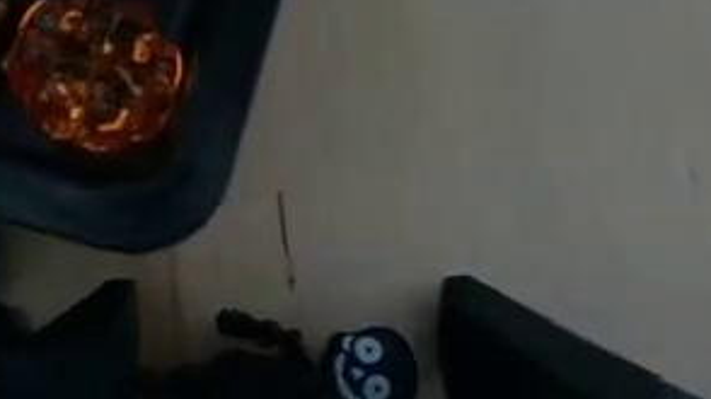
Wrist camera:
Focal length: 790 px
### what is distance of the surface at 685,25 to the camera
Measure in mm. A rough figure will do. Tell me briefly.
Roughly 116 millimetres.

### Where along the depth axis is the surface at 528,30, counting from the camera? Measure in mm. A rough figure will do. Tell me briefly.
Roughly 112 millimetres from the viewpoint.

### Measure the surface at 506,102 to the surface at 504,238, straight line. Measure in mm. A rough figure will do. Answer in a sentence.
That's roughly 18 millimetres.

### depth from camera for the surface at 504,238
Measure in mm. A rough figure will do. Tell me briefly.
About 105 millimetres from the camera.

